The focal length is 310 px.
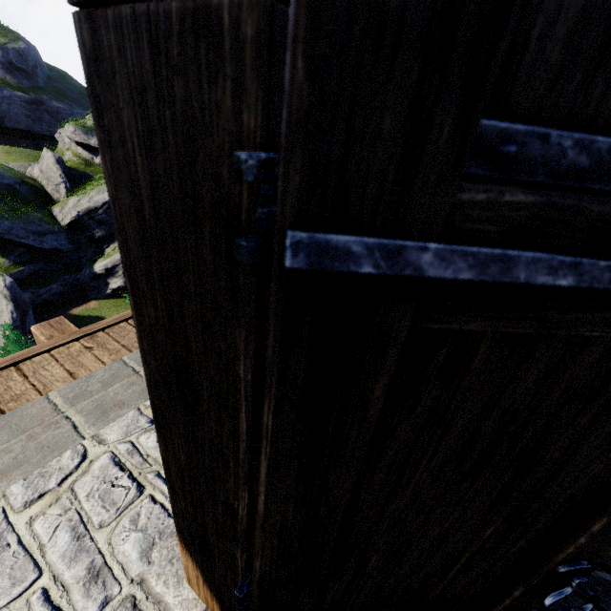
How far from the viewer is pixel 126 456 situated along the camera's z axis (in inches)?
74.9

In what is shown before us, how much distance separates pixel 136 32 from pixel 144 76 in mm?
43

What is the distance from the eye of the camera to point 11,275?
29672 mm

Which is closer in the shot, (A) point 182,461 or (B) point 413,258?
(B) point 413,258

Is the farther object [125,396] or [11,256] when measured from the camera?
[11,256]

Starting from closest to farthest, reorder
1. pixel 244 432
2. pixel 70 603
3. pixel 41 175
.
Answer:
pixel 244 432 < pixel 70 603 < pixel 41 175

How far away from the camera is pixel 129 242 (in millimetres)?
569

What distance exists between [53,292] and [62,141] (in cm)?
1970

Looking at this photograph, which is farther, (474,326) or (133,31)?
(133,31)

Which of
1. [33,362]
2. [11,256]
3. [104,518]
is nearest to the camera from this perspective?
[104,518]

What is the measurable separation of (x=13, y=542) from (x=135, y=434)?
68 cm

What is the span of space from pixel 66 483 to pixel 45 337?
1802mm

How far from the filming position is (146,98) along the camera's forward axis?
0.40 metres

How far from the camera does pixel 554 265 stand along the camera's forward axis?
0.94 feet

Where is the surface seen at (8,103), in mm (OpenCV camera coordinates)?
(-40367, -27408, 41469)

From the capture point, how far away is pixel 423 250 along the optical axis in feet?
0.87

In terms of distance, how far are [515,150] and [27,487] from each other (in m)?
2.51

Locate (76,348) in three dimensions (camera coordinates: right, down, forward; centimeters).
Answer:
(-206, 39, 276)

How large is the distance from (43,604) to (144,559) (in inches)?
15.3

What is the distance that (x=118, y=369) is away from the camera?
2.50m

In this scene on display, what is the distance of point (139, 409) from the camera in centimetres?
221

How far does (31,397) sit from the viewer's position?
227cm

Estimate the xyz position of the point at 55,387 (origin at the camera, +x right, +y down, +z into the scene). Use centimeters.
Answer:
(-194, 63, 238)
